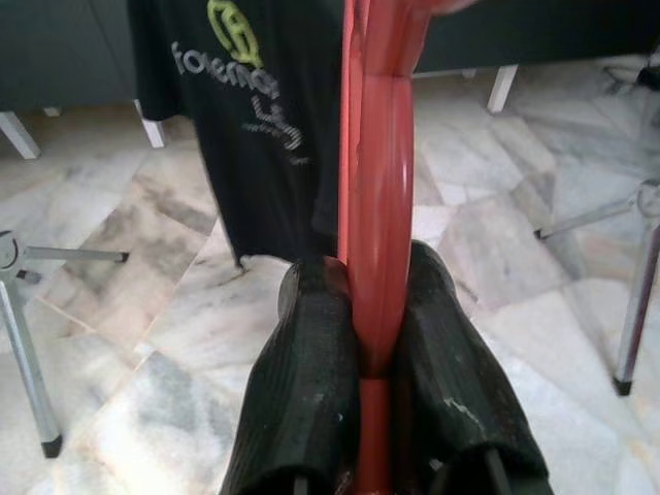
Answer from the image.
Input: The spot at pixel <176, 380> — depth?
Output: 0.846 m
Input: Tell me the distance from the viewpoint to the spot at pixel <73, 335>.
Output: 0.912 m
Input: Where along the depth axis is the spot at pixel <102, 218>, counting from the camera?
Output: 1.134 m
